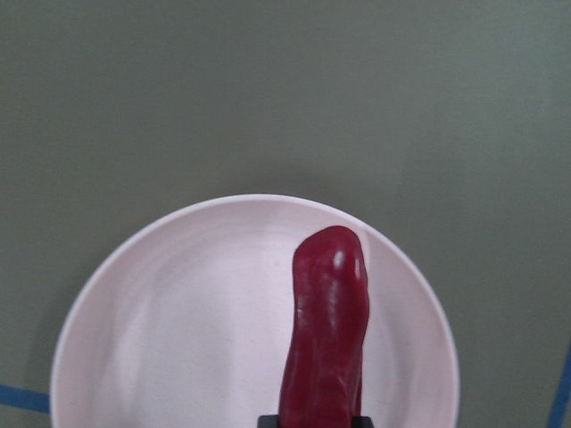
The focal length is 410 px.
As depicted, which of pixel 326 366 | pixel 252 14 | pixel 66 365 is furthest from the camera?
pixel 252 14

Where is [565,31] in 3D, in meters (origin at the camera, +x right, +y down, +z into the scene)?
(0.169, -0.111, 0.248)

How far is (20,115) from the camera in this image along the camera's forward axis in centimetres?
21.1

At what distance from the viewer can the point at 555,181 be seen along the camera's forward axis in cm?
25.2

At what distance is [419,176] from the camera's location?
241 mm

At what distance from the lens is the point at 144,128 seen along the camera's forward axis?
0.220m

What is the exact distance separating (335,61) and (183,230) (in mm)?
125

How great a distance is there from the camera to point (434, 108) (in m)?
0.240

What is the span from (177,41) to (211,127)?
0.158ft

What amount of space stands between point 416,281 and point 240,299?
0.092 metres

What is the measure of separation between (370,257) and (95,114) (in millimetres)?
161

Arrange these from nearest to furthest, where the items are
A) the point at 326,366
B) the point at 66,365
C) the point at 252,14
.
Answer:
1. the point at 326,366
2. the point at 66,365
3. the point at 252,14

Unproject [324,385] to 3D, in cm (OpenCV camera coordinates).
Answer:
(1.3, 5.8, 14.0)

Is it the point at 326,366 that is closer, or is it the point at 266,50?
the point at 326,366

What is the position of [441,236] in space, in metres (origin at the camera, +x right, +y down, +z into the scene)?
(0.092, 0.012, 0.244)

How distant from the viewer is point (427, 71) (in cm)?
23.8

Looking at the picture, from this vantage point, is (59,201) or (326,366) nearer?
(326,366)

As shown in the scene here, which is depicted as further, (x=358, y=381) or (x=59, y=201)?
(x=59, y=201)

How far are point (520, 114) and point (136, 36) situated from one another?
0.733 feet

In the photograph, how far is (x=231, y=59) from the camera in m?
0.223

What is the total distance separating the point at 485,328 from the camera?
25.1 cm

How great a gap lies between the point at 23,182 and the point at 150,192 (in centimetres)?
6.4

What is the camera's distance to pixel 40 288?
0.216m
